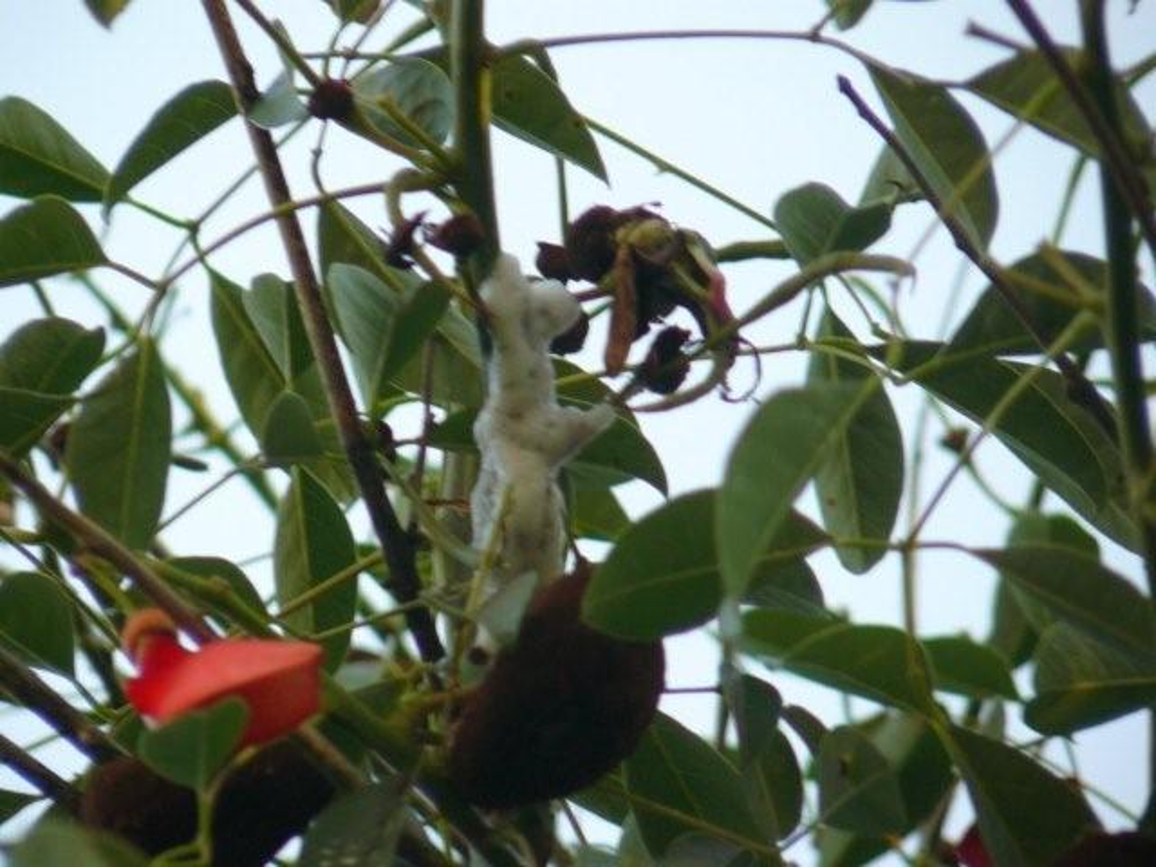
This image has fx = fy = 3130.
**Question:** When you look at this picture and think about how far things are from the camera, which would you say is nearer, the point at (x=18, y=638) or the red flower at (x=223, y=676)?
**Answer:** Comparing the point at (x=18, y=638) with the red flower at (x=223, y=676), the nearer to the camera is the red flower at (x=223, y=676).

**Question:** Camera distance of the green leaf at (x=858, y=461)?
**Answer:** From where the picture was taken, the green leaf at (x=858, y=461) is about 84.8 cm away.

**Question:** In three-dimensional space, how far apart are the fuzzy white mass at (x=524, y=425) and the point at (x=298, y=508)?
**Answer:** Taking depth into account, the fuzzy white mass at (x=524, y=425) and the point at (x=298, y=508) are 13.7 cm apart.

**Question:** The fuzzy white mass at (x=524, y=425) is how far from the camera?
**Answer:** Looking through the camera, the fuzzy white mass at (x=524, y=425) is about 74.4 cm away.

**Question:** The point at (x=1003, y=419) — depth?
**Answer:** From the viewpoint of this photo, the point at (x=1003, y=419) is 82.7 cm away.

